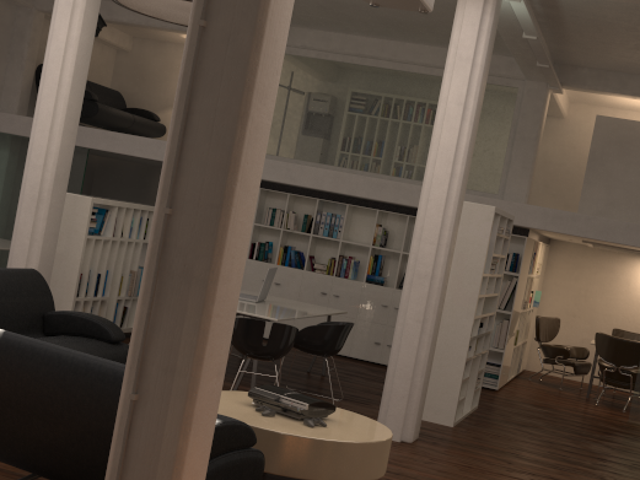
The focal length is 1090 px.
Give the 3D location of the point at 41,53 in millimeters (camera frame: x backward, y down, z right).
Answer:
(-21336, -3631, -5422)

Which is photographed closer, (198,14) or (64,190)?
(198,14)

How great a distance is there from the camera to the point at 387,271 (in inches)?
710

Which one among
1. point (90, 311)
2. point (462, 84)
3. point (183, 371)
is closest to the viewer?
point (183, 371)

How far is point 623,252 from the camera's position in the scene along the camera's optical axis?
66.1 ft

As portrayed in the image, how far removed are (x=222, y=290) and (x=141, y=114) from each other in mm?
18312

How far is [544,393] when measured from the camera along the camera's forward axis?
59.4 ft

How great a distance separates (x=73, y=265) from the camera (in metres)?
13.7

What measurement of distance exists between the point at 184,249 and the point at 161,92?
18838mm

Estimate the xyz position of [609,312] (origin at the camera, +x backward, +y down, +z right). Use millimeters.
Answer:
(-20923, 1399, 5596)

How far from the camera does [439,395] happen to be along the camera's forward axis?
13115mm

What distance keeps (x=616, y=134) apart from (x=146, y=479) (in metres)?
13.8

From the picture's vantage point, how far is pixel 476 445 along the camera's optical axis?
478 inches

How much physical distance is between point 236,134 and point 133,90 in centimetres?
1915

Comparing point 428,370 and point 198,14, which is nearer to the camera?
point 198,14

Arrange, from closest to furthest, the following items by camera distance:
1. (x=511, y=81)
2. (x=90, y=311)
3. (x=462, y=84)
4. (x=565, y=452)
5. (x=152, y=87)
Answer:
(x=462, y=84) < (x=565, y=452) < (x=90, y=311) < (x=511, y=81) < (x=152, y=87)

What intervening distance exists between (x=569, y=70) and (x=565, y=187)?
425cm

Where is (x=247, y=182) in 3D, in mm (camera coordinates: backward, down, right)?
(-5554, -293, -368)

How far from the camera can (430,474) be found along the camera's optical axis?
1018cm

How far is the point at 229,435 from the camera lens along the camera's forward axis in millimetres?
6855

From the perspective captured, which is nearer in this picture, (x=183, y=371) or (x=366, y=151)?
(x=183, y=371)

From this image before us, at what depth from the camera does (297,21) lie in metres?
18.2

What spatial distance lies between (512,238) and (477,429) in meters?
4.94
